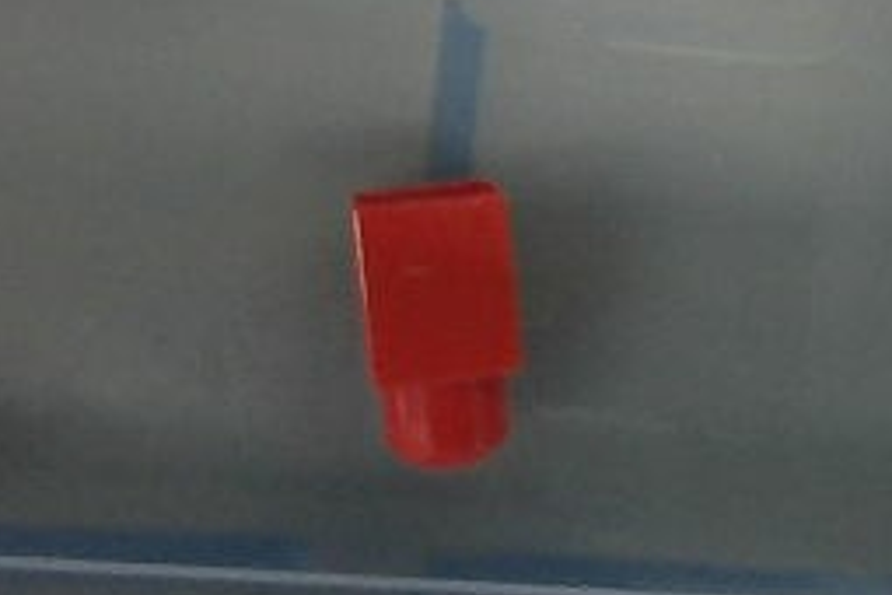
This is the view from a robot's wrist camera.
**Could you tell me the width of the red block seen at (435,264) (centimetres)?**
3.2 centimetres

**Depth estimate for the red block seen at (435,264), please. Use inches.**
Roughly 12.9 inches from the viewpoint.

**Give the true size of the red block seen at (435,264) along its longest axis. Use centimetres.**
It's 5.9 centimetres long.

